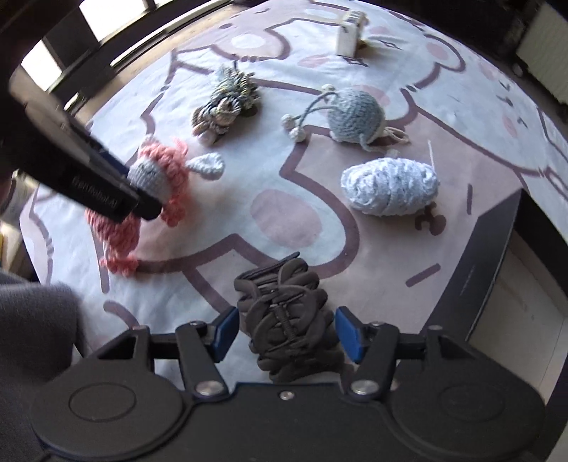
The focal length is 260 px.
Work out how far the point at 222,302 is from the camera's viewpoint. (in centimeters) Close to 20.2 centimeters.
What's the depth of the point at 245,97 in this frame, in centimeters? 23.0 centimeters, roughly.
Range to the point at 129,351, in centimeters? Around 7.6 centimeters.
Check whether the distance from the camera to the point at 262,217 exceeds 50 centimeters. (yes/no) No
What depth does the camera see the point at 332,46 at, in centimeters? That's 29.4 centimeters.
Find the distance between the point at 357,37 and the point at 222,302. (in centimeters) 34.8 centimeters or so.
